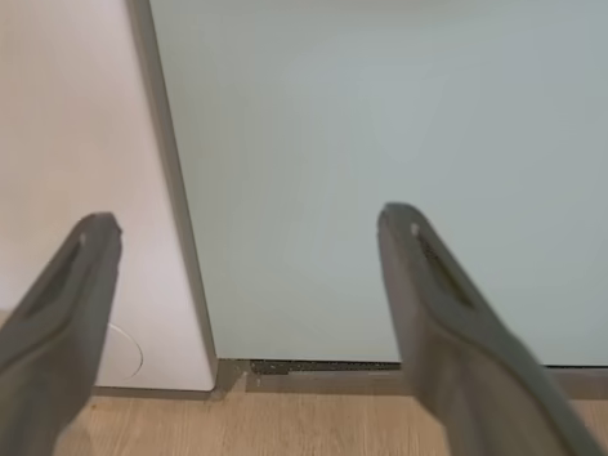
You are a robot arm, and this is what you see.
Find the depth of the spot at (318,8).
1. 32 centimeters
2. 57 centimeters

1

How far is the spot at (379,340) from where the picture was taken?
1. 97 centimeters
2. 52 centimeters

2

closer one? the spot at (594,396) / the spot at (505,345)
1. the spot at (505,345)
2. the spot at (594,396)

1

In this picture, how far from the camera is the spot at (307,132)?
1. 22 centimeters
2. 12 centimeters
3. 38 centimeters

3

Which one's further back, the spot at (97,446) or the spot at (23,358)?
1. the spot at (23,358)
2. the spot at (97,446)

2

